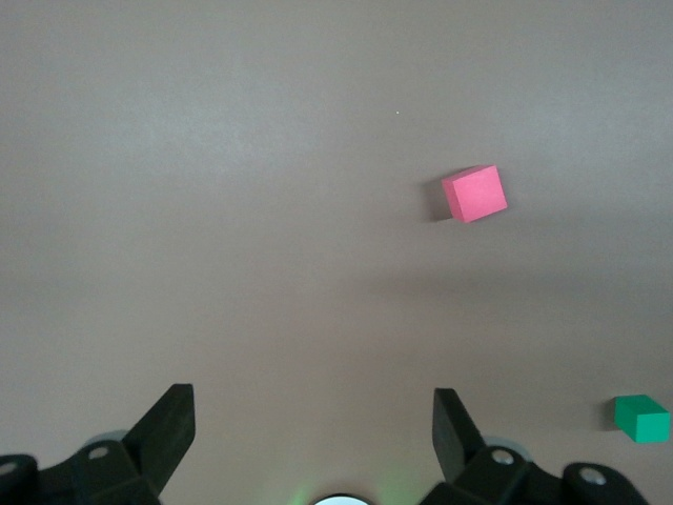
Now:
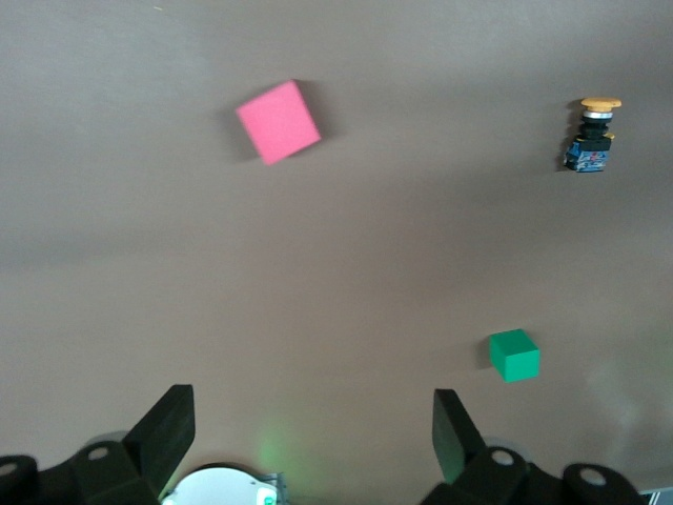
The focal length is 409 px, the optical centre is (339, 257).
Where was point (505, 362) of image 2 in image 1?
[636, 421]
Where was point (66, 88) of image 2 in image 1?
[321, 158]
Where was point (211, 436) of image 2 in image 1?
[348, 462]
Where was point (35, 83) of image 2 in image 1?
[301, 153]
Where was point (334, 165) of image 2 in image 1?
[500, 231]
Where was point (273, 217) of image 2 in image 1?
[446, 266]
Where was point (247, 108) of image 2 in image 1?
[457, 180]
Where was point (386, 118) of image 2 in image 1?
[545, 199]
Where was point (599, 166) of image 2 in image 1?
out of view
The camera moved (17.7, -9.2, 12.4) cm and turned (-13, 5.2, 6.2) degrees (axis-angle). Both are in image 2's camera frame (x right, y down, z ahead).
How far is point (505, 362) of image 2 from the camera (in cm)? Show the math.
Match in image 1: (636, 421)
Lens distortion: small
Corrected for the turn = (636, 421) rotated by (13, -5.2, -6.2) degrees = (579, 288)
Parallax in x = 579 - 505 = 74 px
Pixels from centre = 579 - 339 = 240 px
Depth = (focal length × move right - pixels from centre × move ahead) / parallax = (409 × 17.7 - 240 × 12.4) / 74 = (7239.3 - 2976) / 74 = 4263.3 / 74 = 57.6 cm
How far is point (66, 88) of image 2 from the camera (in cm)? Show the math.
Match in image 1: (321, 158)
Lens distortion: small
Corrected for the turn = (321, 158) rotated by (13, -5.2, -6.2) degrees = (263, 56)
Parallax in x = 263 - 66 = 197 px
Pixels from centre = 263 - 339 = -76 px
Depth = (focal length × move right - pixels from centre × move ahead) / parallax = (409 × 17.7 - (-76) × 12.4) / 197 = (7239.3 - (-942.4)) / 197 = 8181.7 / 197 = 41.5 cm
